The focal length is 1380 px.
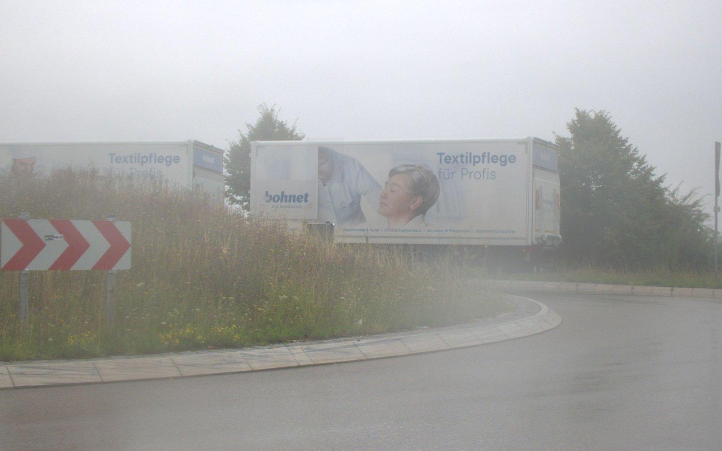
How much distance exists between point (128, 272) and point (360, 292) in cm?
490

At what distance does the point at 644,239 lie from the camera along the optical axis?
4133cm

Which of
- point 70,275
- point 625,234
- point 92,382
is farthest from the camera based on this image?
point 625,234

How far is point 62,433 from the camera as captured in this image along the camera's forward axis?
923 centimetres

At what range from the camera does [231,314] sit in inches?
550

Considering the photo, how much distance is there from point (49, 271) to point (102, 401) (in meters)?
3.07

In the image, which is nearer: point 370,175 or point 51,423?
point 51,423

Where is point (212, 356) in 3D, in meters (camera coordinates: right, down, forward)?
(-1.50, 1.31, 13.83)

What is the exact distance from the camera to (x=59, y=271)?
13.6 metres

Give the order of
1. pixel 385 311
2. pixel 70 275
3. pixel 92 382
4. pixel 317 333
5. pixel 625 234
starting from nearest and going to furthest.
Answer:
pixel 92 382
pixel 70 275
pixel 317 333
pixel 385 311
pixel 625 234

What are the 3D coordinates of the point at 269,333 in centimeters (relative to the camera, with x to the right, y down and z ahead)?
(-94, 110, 1418)

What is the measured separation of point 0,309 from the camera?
13438 millimetres

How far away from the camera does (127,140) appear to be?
118 feet

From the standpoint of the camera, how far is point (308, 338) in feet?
47.7

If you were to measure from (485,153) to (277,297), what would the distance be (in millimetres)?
16612

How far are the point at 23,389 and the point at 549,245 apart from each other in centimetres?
2198

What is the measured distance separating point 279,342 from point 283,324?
0.91 meters

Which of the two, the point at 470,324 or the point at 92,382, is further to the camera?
the point at 470,324

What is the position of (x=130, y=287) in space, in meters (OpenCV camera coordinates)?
(-2.65, 0.72, 15.81)

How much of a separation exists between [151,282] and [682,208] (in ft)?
113

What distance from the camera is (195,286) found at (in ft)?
46.0

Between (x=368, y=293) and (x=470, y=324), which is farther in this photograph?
(x=470, y=324)

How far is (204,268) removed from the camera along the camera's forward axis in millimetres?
14023
